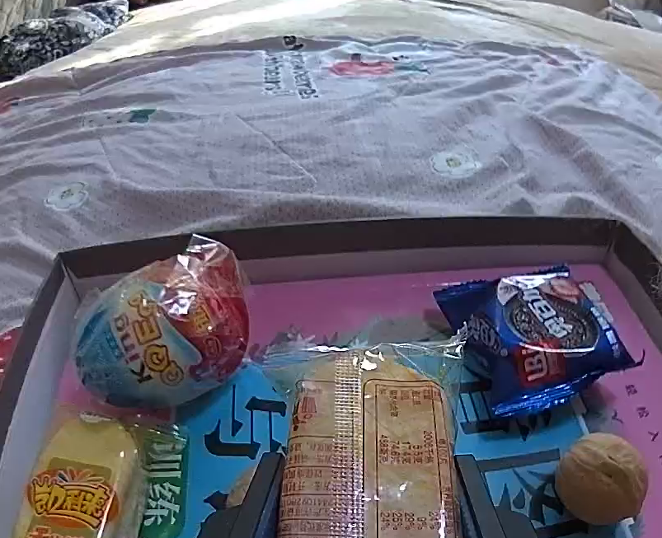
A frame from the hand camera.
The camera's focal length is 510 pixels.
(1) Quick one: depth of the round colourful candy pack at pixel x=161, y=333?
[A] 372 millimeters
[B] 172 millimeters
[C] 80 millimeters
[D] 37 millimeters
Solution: B
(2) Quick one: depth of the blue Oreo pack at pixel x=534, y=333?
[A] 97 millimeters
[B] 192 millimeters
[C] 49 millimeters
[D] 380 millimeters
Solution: B
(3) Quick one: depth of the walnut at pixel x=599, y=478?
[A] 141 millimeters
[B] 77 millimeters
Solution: A
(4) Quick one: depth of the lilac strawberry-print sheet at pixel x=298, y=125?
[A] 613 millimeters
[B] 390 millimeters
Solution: B
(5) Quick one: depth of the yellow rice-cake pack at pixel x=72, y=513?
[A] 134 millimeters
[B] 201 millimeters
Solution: A
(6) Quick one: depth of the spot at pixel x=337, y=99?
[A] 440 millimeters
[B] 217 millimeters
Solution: A
